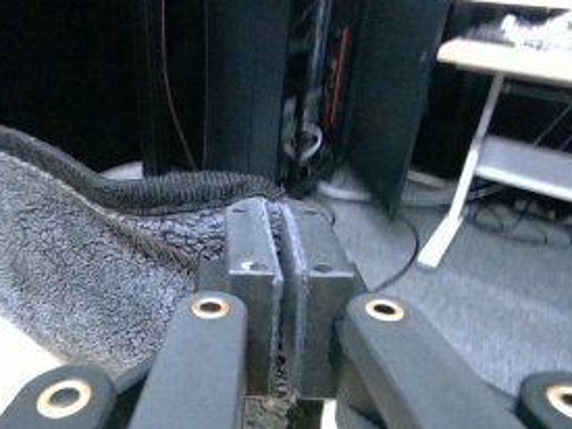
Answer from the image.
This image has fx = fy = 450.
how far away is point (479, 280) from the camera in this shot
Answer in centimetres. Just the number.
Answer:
176.3
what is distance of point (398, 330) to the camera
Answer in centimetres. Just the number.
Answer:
6.6
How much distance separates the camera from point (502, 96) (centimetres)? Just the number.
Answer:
197.1
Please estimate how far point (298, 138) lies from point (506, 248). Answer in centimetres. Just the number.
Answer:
95.5
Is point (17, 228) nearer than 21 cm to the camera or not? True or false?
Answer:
True
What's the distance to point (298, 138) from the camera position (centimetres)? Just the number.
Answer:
176.3
